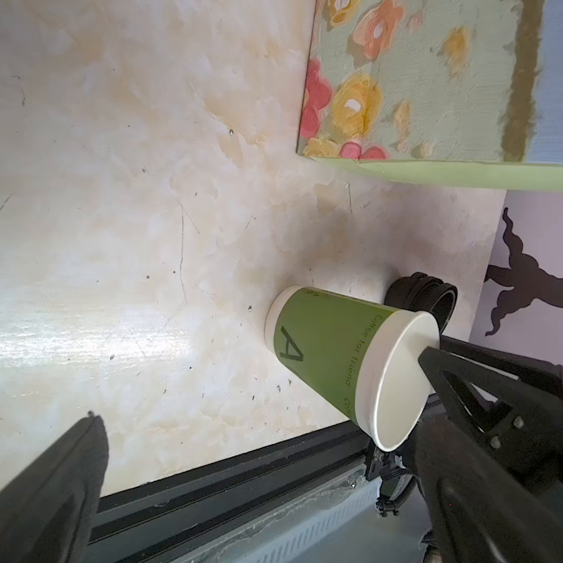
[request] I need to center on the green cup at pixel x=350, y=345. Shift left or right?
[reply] Right.
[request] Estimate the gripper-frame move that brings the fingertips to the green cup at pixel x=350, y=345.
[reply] Right: 2.4 inches, then down: 2.9 inches, then forward: 4.5 inches.
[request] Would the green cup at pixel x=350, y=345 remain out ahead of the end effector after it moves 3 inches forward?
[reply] Yep.
